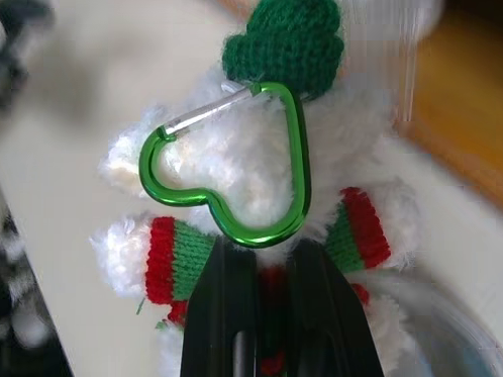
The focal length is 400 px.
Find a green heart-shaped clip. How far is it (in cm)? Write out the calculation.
Pixel: (180, 197)
Edges: (205, 106), (267, 246)
Span in the image = √((267 − 205)² + (246 − 106)²) = 153 px
Physical span ≈ 3.6 cm
Depth = focal length × physical span ÷ span in the image = 400 × 3.6 ÷ 153 = 9.4 cm
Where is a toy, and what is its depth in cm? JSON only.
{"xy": [233, 154], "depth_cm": 9.0}
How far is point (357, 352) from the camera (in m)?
0.070
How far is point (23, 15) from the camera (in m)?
0.268
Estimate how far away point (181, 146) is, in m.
0.096
